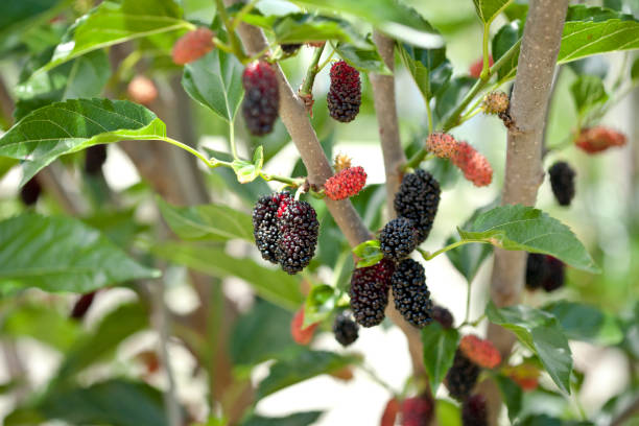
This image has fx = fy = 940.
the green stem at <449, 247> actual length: 0.024 m.
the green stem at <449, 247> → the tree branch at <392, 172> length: 0.055 m.
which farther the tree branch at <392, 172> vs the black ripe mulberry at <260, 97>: The tree branch.
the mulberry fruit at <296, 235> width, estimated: 0.013 m.
